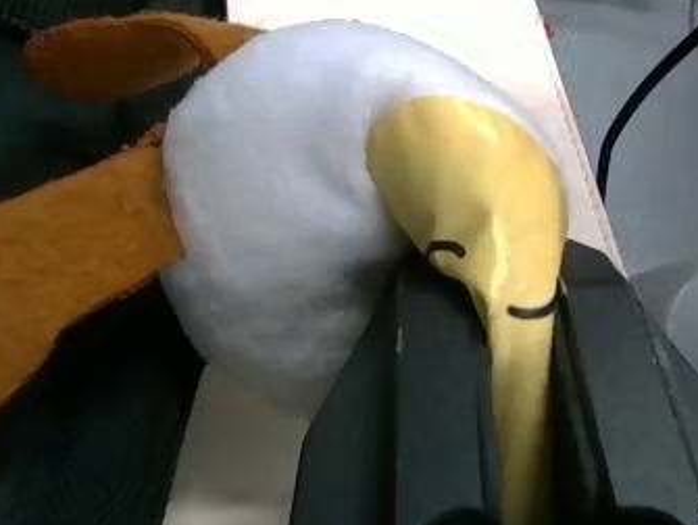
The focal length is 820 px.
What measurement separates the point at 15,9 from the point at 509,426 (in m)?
0.105

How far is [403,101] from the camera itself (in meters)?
0.083

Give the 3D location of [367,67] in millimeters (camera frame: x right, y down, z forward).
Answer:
(2, -21, 88)

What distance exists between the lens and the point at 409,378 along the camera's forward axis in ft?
0.216

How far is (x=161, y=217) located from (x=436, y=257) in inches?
1.39

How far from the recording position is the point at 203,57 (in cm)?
10.8

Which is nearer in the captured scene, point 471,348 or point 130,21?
point 471,348

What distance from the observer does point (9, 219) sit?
0.291 ft

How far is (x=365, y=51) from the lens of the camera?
90 mm

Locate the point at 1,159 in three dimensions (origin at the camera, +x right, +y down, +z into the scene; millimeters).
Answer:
(-53, -16, 128)

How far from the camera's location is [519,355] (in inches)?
2.68

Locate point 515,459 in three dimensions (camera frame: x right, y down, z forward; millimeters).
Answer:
(14, 16, 68)

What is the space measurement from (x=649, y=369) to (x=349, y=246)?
0.032m

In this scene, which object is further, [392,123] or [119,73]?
[119,73]

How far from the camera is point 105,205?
0.305 feet

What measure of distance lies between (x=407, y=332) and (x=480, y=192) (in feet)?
0.047

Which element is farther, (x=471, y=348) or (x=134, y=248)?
(x=134, y=248)

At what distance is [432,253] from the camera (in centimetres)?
7.4

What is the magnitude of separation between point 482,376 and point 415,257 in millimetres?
17

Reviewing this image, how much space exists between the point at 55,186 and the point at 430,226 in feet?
0.143

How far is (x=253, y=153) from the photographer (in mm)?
89
